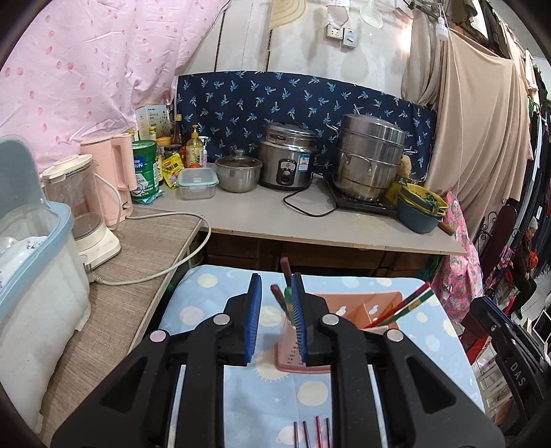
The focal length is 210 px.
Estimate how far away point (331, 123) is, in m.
0.971
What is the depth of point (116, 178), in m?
0.434
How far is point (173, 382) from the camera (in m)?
0.054
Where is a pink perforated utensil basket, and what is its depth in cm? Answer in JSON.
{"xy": [362, 310], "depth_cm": 29.6}
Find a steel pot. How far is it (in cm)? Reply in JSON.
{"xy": [238, 171], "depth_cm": 76.4}
